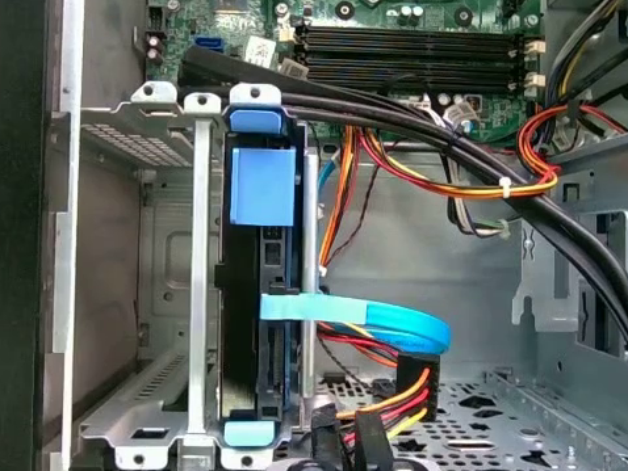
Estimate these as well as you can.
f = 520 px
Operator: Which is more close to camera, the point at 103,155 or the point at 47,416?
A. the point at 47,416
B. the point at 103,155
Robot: A. the point at 47,416
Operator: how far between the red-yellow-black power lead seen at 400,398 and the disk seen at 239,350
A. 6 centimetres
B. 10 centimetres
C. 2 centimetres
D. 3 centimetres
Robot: A. 6 centimetres
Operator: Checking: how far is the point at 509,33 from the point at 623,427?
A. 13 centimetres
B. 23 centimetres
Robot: B. 23 centimetres
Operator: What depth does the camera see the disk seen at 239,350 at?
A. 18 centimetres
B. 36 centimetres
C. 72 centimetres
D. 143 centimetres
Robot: A. 18 centimetres
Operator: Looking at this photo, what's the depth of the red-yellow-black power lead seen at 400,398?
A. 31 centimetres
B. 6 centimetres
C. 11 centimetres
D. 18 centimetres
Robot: D. 18 centimetres
